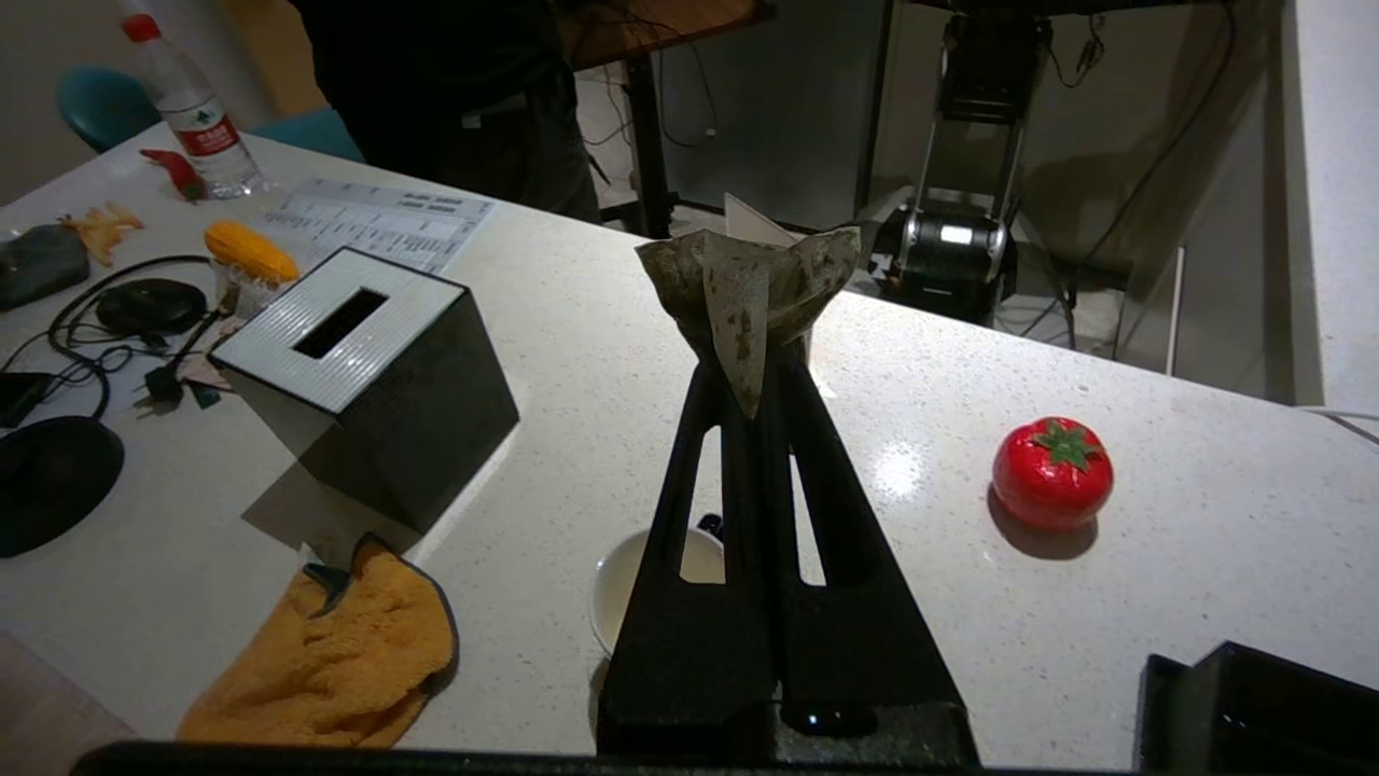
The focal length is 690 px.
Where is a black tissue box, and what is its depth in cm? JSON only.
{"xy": [361, 368], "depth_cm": 45.9}
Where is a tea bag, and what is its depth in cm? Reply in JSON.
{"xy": [744, 292], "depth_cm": 11.3}
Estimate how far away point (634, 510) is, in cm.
55.3
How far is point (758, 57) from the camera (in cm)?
167.8
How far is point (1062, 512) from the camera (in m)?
0.466
